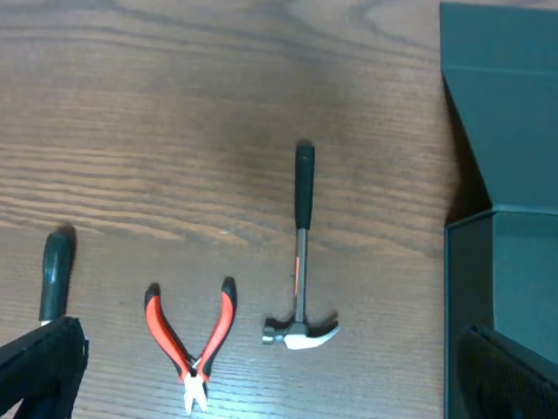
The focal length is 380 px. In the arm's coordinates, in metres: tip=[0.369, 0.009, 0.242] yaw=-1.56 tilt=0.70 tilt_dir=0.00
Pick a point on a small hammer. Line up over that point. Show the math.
Small hammer: at (289, 332)
Spot straight below the gripper: (268, 312)
Error right in the picture ≈ 0.019 m
Error up in the picture ≈ -0.016 m
Picture right, in the arm's axes = (cos(yaw), sin(yaw)) = (cos(-1.56), sin(-1.56)) = (0.011, -1.000)
Picture up, in the arm's axes = (-sin(yaw), cos(yaw)) = (1.000, 0.011)
Move = error right × picture right + error up × picture up = 0.019 × (0.011, -1.000) + (-0.016) × (1.000, 0.011) = (-0.016, -0.019) m
Target = tip + move = (0.369, 0.009) + (-0.016, -0.019) = (0.353, -0.010) m
Length of the move = √((-0.016)² + (-0.019)²) = 0.025 m
Already lined up (within 0.02 m)? 0.025 ≥ 0.02, so no
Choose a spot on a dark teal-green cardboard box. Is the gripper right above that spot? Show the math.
Dark teal-green cardboard box: at (546, 96)
Spot straight below the gripper: (268, 312)
Error right in the picture ≈ 0.266 m
Error up in the picture ≈ 0.203 m
Picture right, in the arm's axes = (cos(yaw), sin(yaw)) = (cos(-1.56), sin(-1.56)) = (0.011, -1.000)
Picture up, in the arm's axes = (-sin(yaw), cos(yaw)) = (1.000, 0.011)
Move = error right × picture right + error up × picture up = 0.266 × (0.011, -1.000) + 0.203 × (1.000, 0.011) = (0.206, -0.264) m
Target = tip + move = (0.369, 0.009) + (0.206, -0.264) = (0.575, -0.255) m
Length of the move = √(0.206² + (-0.264)²) = 0.335 m
Lined up (within 0.02 m)? 0.335 ≥ 0.02, so no
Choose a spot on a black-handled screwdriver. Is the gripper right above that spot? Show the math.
Black-handled screwdriver: at (61, 240)
Spot straight below the gripper: (268, 312)
Error right in the picture ≈ -0.181 m
Error up in the picture ≈ 0.059 m
Picture right, in the arm's axes = (cos(yaw), sin(yaw)) = (cos(-1.56), sin(-1.56)) = (0.011, -1.000)
Picture up, in the arm's axes = (-sin(yaw), cos(yaw)) = (1.000, 0.011)
Move = error right × picture right + error up × picture up = -0.181 × (0.011, -1.000) + 0.059 × (1.000, 0.011) = (0.057, 0.182) m
Target = tip + move = (0.369, 0.009) + (0.057, 0.182) = (0.426, 0.191) m
Length of the move = √(0.057² + 0.182²) = 0.191 m
Lined up (within 0.02 m)? 0.191 ≥ 0.02, so no
